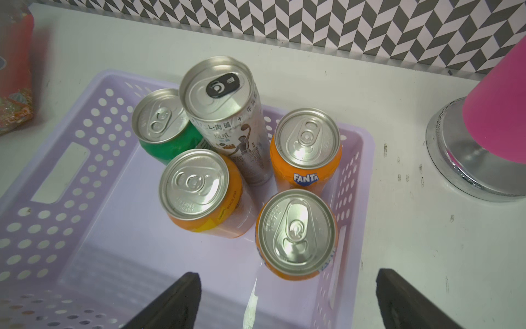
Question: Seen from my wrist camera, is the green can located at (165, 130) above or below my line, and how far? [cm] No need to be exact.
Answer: 5 up

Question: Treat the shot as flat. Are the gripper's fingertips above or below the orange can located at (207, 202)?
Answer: below

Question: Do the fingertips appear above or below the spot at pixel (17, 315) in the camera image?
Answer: above

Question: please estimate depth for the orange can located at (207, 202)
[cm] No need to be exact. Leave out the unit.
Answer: 14

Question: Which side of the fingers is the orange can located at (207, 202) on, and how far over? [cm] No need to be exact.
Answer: 5 to the left

